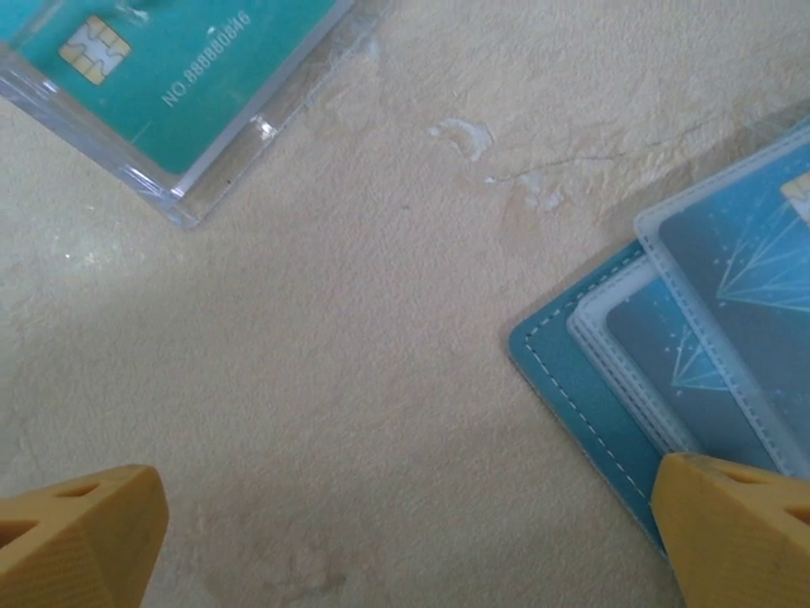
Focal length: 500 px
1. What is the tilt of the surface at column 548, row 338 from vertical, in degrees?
78°
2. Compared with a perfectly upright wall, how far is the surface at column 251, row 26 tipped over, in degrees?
39°
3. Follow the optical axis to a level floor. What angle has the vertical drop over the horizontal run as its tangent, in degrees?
78°
